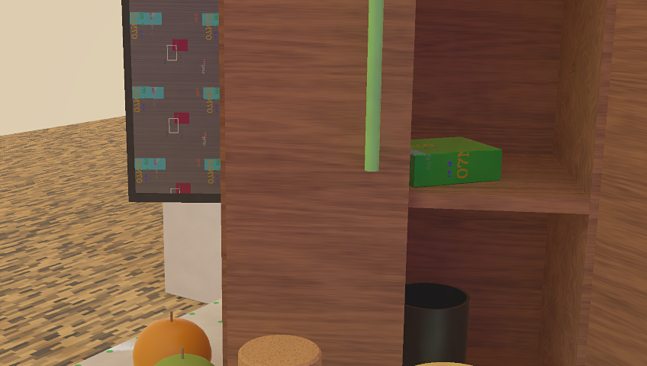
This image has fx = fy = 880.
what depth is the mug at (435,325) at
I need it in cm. 80.8 centimeters.
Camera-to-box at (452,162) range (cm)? 74.0 centimeters.
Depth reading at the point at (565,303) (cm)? 78.9 centimeters.
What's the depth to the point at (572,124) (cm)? 78.6 centimeters.
